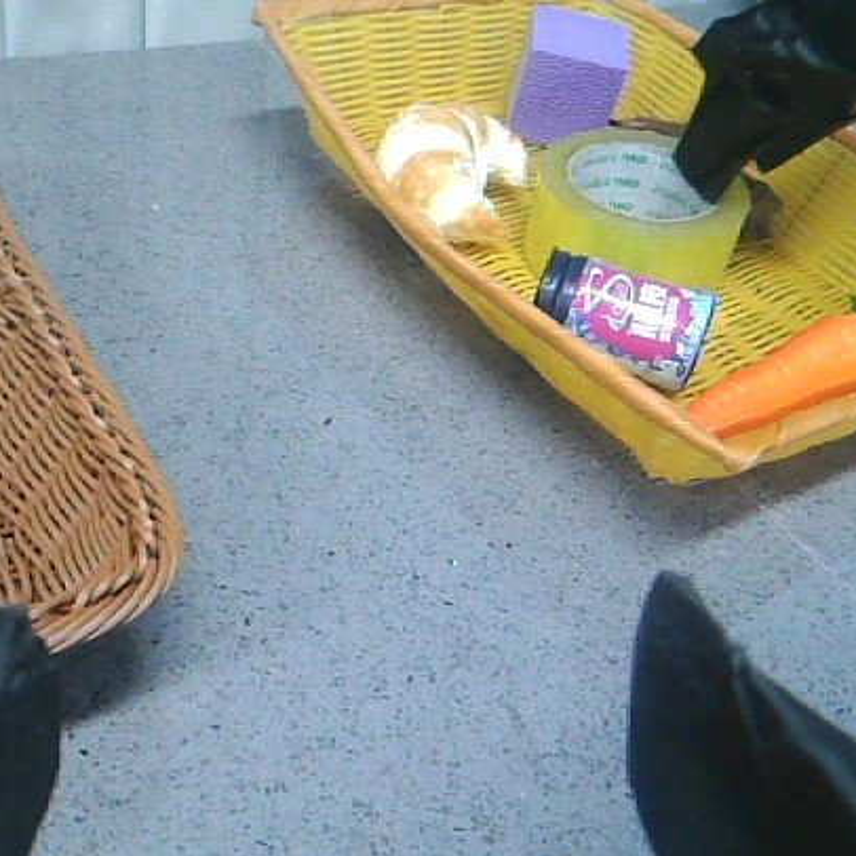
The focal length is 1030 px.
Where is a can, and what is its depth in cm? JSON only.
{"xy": [625, 315], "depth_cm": 46.8}
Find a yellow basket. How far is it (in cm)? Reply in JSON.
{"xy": [791, 435], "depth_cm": 37.7}
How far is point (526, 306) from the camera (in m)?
0.43
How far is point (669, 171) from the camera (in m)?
0.57
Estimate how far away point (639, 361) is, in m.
0.47
